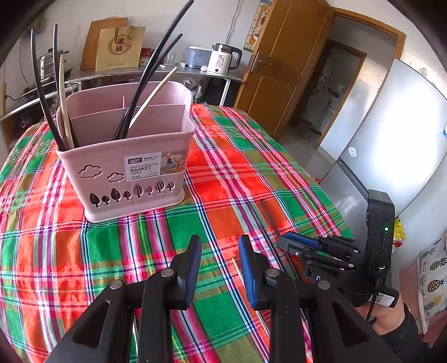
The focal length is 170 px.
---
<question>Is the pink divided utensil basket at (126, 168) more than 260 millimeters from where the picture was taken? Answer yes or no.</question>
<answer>No</answer>
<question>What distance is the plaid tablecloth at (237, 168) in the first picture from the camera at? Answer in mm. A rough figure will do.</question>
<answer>322</answer>
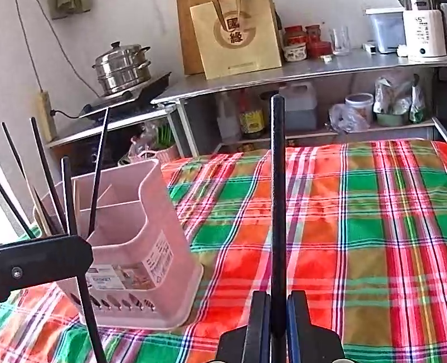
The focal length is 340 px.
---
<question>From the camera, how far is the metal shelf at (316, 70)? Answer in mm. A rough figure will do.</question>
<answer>1110</answer>
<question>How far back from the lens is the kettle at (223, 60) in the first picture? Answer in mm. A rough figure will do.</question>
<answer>874</answer>
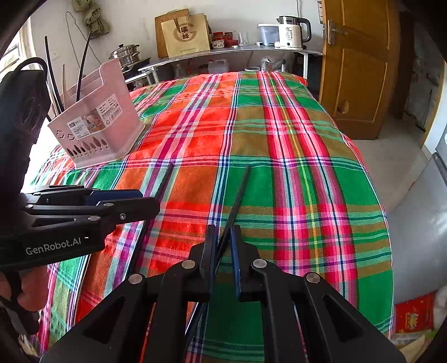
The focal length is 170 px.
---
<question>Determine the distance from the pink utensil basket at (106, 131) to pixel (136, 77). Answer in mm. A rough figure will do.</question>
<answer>1075</answer>
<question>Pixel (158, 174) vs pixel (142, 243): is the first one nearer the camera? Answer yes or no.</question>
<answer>No</answer>
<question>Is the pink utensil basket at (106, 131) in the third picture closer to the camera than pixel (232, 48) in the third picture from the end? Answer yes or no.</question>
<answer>Yes</answer>
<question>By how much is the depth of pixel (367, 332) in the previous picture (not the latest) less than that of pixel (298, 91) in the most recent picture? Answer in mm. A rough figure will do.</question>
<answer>43</answer>
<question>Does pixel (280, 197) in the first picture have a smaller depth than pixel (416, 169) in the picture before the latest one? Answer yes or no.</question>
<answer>Yes</answer>
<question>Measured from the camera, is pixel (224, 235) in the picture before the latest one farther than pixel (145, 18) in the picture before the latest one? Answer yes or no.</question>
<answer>No</answer>
